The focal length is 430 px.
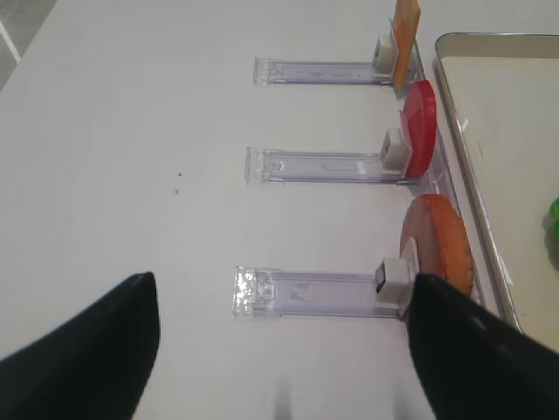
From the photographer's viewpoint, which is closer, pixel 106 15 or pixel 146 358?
pixel 146 358

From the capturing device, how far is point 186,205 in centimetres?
37.9

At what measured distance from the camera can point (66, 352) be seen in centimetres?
7.9

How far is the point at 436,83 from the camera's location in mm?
451

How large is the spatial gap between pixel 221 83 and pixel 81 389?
16.74 inches

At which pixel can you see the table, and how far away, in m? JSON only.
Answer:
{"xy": [132, 131], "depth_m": 0.435}

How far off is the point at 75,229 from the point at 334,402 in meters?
0.251

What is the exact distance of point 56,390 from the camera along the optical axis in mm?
71

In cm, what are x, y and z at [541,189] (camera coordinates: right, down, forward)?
(22.0, -0.1, 36.4)

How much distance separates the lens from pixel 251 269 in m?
0.340

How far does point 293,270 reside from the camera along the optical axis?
0.336m

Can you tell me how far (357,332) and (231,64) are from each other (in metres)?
0.328

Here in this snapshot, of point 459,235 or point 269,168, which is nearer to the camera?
point 459,235

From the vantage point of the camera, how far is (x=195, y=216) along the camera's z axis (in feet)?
1.221

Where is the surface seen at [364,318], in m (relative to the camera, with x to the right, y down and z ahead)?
(0.061, 0.093, 0.311)

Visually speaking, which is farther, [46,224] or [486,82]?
[486,82]

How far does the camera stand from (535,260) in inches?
12.89

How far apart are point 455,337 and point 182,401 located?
24.8 cm
